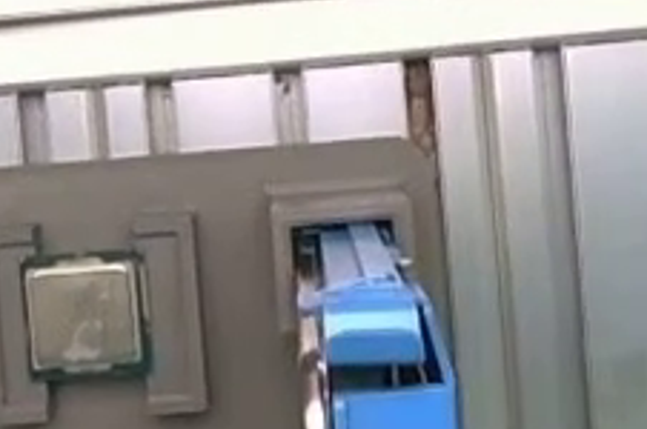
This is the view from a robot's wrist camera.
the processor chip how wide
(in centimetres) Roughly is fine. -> 3
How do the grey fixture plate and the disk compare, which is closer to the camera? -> disk
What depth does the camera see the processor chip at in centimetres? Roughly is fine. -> 33
